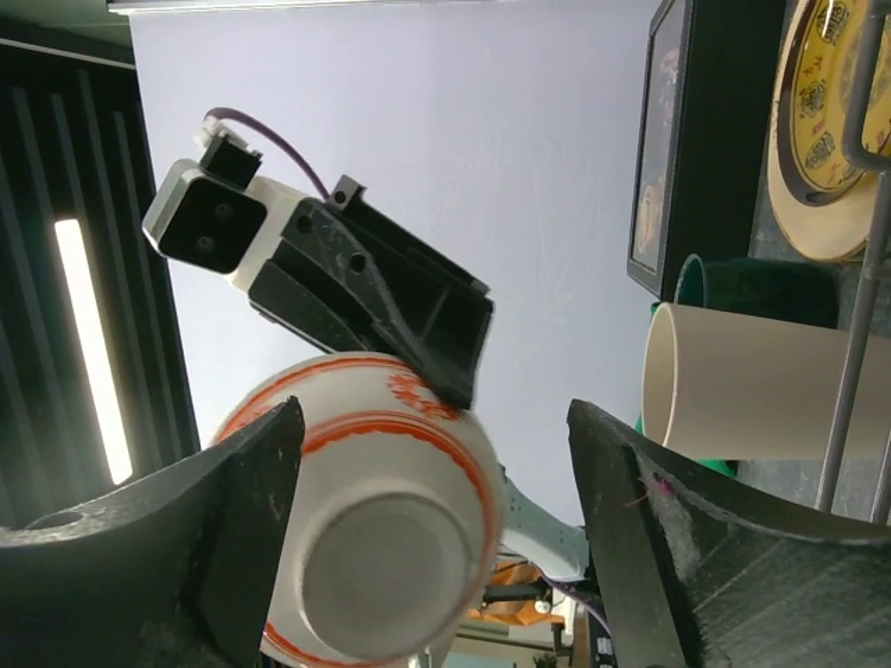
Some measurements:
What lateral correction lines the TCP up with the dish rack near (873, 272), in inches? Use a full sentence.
To be in line with the dish rack near (873, 272), the fingertips should slide 6.0in to the right.
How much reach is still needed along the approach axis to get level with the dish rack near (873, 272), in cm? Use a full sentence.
The gripper's remaining advance to be level with the dish rack near (873, 272) is 5.6cm.
